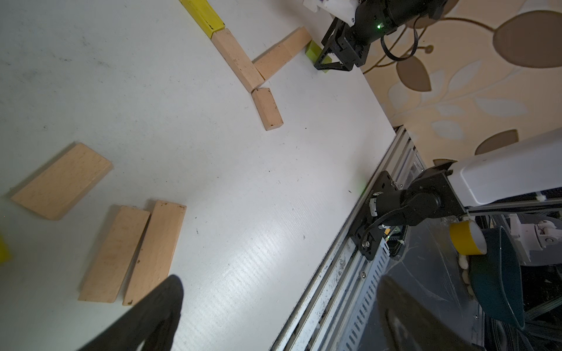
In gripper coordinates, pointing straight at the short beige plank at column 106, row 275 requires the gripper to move down.
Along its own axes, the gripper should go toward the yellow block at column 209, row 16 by 0.099 m left and 0.151 m up.
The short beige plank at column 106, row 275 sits 0.165 m from the gripper's fingertips.
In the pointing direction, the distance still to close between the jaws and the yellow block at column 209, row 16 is 0.282 m.
